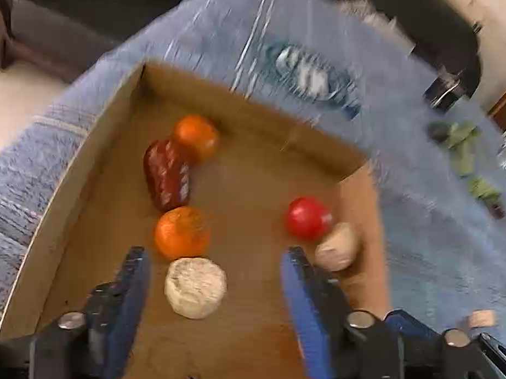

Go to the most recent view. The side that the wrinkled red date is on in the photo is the left.
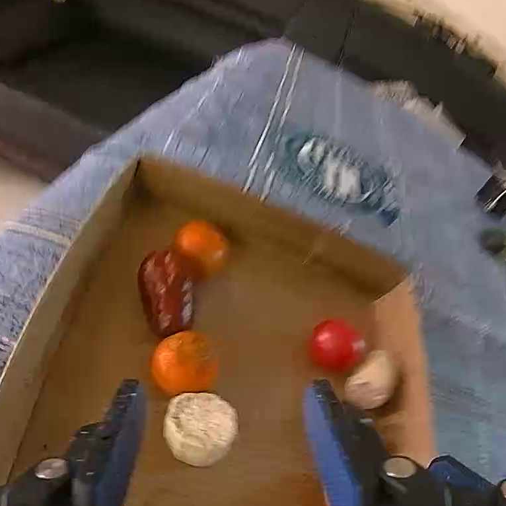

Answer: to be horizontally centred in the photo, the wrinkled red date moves right.
